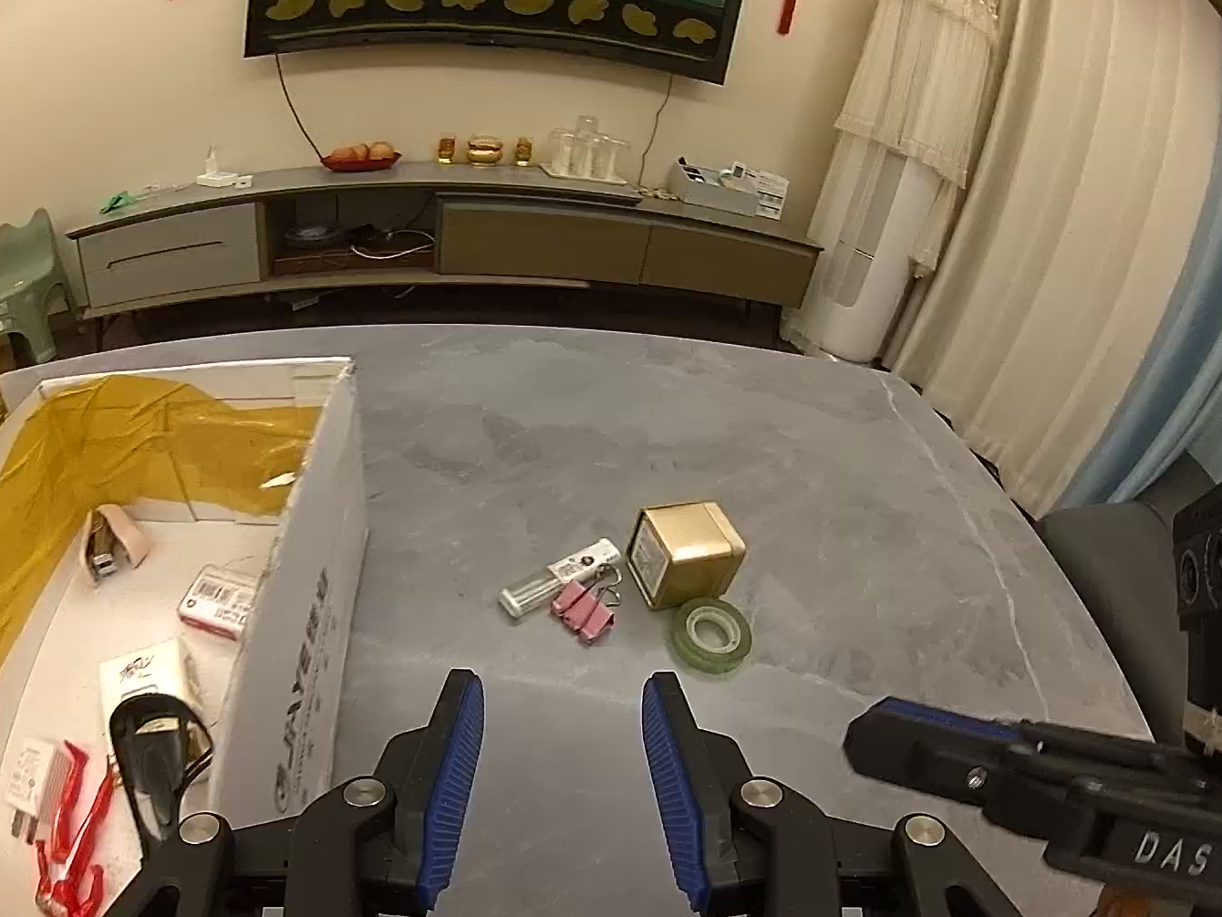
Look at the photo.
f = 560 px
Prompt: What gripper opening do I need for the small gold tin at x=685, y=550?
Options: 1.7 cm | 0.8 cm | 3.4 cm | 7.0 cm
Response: 7.0 cm

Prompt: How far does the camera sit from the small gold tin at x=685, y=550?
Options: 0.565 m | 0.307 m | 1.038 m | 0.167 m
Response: 0.307 m

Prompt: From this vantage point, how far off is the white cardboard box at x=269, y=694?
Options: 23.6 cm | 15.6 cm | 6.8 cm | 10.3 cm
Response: 15.6 cm

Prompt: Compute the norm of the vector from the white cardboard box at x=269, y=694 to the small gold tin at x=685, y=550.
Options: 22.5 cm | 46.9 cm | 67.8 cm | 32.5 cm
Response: 22.5 cm

